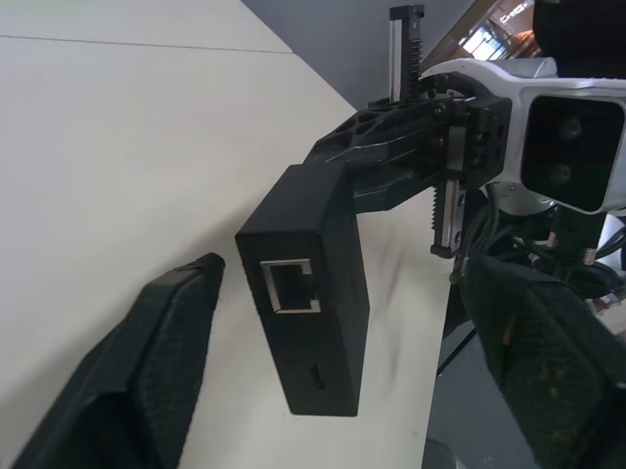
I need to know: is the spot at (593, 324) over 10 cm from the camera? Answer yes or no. no
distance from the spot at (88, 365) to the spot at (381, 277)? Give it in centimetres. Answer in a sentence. Measured point to point, the spot at (88, 365) and the spot at (381, 277) are 30.9 cm apart.
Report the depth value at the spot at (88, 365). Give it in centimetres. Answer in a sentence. Seen from the camera, the spot at (88, 365) lies at a depth of 6.0 cm.
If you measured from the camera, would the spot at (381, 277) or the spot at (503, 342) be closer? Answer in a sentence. Weighing the spot at (381, 277) against the spot at (503, 342) for camera distance, the nearer is the spot at (503, 342).
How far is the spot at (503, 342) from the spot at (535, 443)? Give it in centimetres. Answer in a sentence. A straight line from the spot at (503, 342) to the spot at (535, 443) would be 1.9 cm long.
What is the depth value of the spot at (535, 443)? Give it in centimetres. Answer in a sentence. The depth at the spot at (535, 443) is 7.0 cm.
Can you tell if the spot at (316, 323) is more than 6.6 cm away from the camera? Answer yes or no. yes
